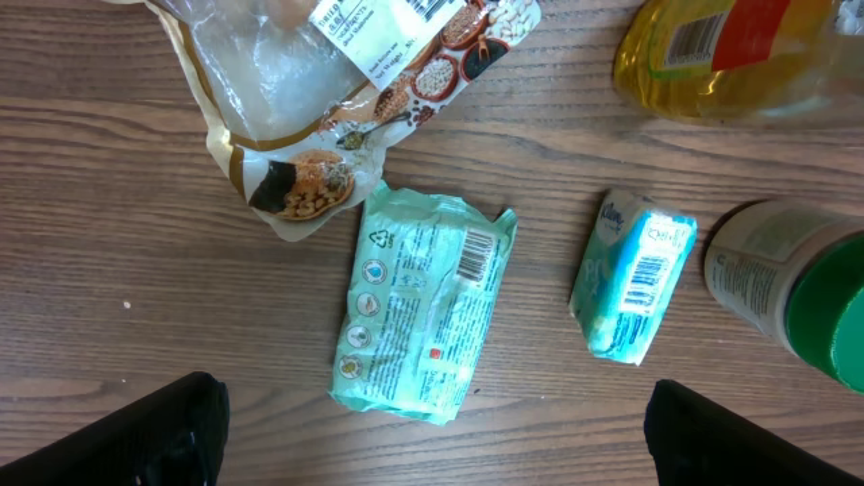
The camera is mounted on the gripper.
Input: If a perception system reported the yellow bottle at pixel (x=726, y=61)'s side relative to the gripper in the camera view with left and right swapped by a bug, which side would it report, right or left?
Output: Left
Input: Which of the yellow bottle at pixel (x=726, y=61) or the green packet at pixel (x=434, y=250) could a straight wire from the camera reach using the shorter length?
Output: The yellow bottle
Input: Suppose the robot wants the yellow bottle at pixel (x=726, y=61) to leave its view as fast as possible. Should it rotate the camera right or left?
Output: Left
